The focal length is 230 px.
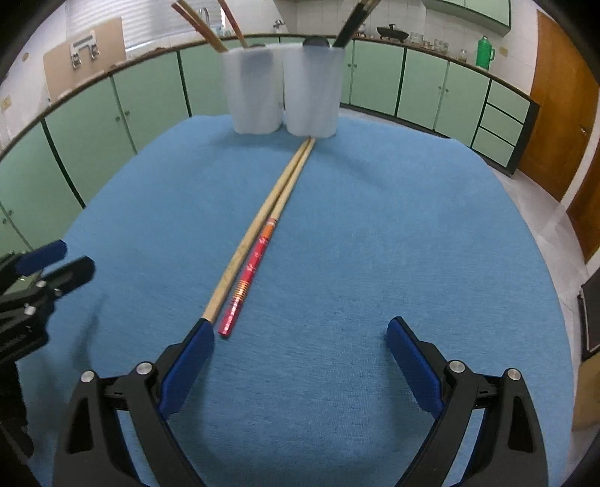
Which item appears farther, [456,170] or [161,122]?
[161,122]

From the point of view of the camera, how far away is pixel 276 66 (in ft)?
0.62

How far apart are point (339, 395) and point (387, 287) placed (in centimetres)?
6.9

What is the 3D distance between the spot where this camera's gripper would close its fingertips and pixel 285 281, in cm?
2.4

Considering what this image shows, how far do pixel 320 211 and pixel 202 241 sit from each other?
0.297 feet

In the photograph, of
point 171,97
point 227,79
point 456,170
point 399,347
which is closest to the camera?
point 399,347

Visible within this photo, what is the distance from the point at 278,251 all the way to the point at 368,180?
115 millimetres

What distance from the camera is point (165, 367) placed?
0.223 ft

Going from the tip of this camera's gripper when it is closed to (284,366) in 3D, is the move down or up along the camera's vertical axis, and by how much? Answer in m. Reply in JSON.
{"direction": "down", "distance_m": 0.019}

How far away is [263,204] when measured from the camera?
179mm

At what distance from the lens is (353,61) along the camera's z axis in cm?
148.3

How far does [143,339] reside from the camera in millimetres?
110

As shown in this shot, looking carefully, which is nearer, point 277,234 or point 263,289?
point 263,289

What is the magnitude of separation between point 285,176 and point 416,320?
15.5 centimetres

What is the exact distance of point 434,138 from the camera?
0.29 meters

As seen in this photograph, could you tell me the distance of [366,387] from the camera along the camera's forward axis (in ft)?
0.32

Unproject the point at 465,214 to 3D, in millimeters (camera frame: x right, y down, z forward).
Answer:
(158, -38, 175)

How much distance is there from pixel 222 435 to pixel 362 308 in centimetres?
10.2

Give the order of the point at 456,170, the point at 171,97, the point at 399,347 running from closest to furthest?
the point at 399,347 < the point at 456,170 < the point at 171,97

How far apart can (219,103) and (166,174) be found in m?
1.48

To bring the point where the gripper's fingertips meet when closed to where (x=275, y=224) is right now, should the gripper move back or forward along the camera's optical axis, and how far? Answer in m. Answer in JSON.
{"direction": "forward", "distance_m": 0.035}

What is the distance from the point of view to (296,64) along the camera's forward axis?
0.18 m

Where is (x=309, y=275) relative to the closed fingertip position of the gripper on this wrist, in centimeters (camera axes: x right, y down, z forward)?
(0.5, -2.4, 0.9)

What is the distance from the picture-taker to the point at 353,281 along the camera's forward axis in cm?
13.5

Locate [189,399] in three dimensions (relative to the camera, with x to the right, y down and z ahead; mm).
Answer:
(-57, 75, 92)

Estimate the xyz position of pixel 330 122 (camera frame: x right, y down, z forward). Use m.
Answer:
(0.037, -0.159, 0.242)
